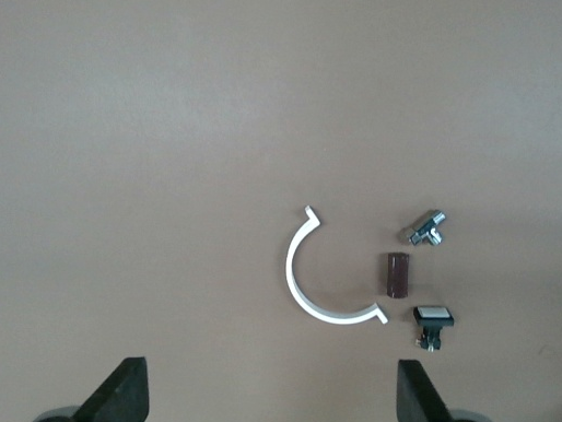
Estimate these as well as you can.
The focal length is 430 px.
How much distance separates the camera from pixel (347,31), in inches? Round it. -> 22
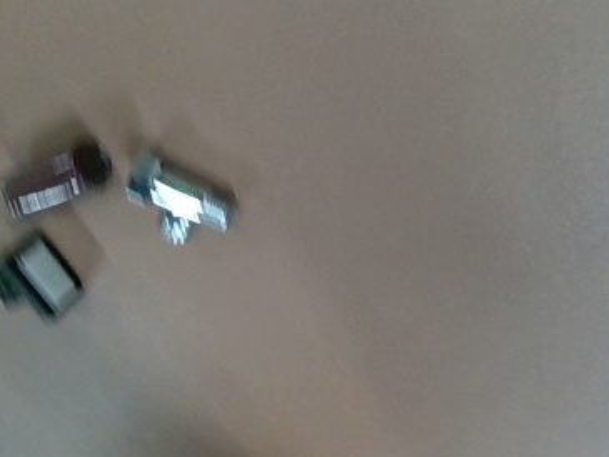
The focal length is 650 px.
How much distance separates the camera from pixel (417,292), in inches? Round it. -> 15
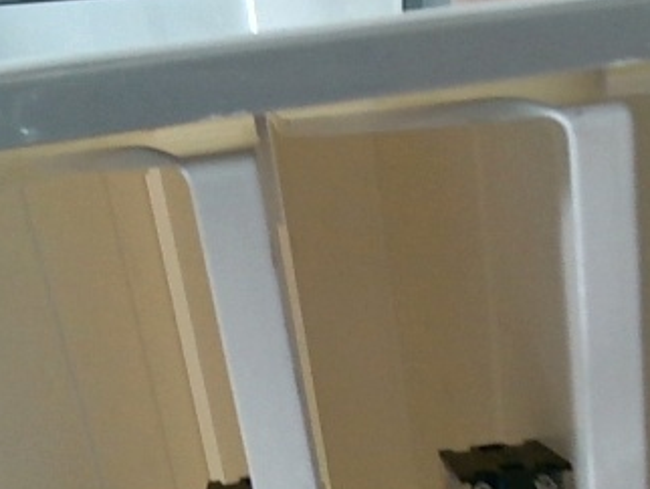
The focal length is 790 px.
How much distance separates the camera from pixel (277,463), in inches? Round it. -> 6
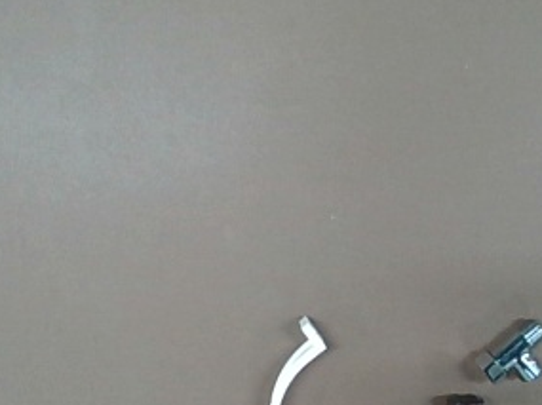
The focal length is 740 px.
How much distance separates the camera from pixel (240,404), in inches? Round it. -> 23
